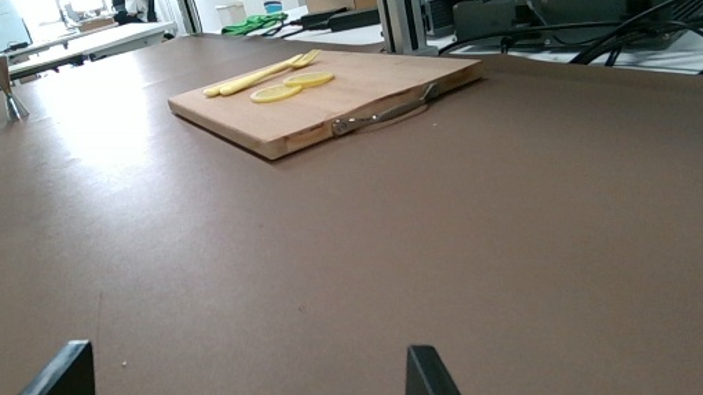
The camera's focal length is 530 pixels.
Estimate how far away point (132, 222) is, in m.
0.395
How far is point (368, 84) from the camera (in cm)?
53.6
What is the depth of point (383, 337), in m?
0.216
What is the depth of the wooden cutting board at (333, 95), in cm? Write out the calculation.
Actual size ~ 27.4 cm
Edges: (207, 130), (466, 59)
Size in pixels = sqrt((466 - 207)**2 + (130 - 59)**2) = 269 px
Depth = focal length * actual size / size in pixels = 530 * 27.4 / 269 = 54.0 cm
